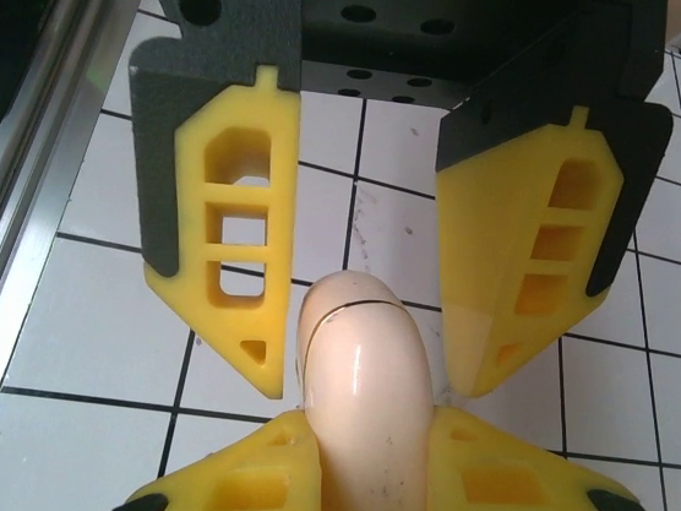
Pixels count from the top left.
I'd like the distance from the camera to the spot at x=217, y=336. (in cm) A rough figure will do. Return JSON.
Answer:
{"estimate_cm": 9}
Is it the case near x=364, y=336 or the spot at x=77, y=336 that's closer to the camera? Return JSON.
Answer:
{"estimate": "case near x=364, y=336"}
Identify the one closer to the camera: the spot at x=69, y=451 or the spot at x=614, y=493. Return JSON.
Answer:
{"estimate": "spot at x=614, y=493"}
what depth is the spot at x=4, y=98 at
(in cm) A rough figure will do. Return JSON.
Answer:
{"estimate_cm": 34}
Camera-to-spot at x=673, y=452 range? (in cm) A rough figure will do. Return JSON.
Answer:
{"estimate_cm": 41}
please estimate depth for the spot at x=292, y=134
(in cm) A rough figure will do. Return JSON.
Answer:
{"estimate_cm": 8}
